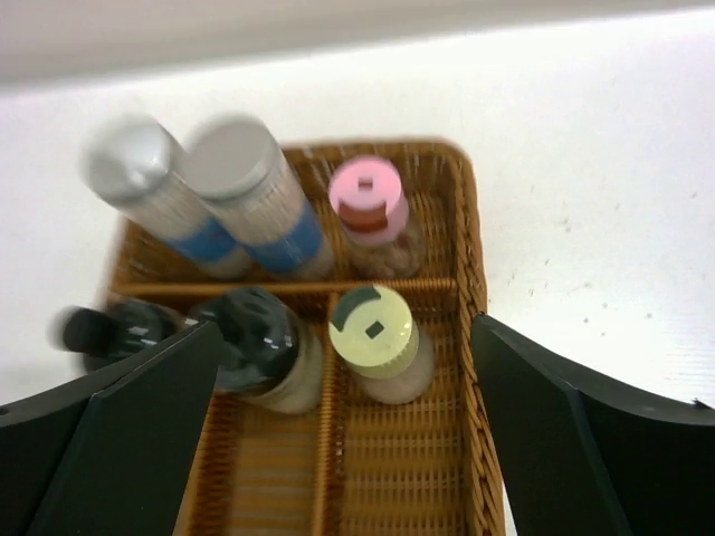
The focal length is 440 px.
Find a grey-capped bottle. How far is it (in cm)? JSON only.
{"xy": [132, 161], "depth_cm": 26.6}
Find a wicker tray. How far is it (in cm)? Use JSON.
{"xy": [359, 466], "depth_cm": 31.2}
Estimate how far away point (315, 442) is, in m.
0.323
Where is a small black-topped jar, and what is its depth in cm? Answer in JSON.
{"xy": [107, 335], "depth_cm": 24.5}
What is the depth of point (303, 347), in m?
0.270
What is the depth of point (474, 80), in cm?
44.9
